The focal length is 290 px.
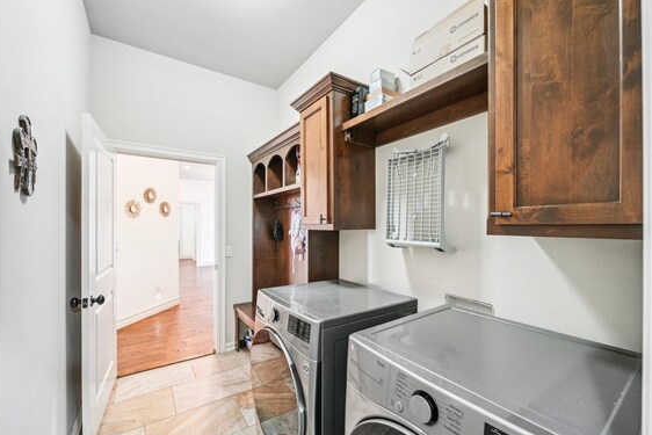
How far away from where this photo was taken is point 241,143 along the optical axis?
3.09m

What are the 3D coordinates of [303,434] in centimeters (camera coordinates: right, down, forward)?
(-10, 90, 116)

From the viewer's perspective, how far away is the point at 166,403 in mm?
2060

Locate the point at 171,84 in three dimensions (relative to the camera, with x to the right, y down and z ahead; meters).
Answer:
(-1.47, -1.25, 2.73)

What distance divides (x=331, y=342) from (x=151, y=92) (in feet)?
8.94

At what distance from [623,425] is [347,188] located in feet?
4.69

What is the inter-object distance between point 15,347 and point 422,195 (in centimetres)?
179

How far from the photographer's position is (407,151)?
1645mm

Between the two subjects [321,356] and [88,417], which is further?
[88,417]

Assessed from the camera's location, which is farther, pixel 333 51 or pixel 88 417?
pixel 333 51

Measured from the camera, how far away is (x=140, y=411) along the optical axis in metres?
1.96

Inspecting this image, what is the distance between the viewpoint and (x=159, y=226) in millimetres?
4371

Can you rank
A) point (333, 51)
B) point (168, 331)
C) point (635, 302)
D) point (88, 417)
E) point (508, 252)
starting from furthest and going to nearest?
point (168, 331)
point (333, 51)
point (88, 417)
point (508, 252)
point (635, 302)

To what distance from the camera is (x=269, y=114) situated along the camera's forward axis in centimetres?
331

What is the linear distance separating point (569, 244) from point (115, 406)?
290 cm

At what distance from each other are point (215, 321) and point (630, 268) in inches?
119

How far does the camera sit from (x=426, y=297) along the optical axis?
1.59 meters

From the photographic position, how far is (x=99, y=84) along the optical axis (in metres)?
2.41

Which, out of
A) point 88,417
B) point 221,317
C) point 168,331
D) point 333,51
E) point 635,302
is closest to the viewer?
point 635,302

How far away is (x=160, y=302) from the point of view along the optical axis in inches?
167

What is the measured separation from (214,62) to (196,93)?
34cm

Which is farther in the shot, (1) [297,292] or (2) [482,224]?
(1) [297,292]

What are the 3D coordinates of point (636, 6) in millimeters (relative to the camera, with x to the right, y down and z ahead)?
(706, -480, 705)
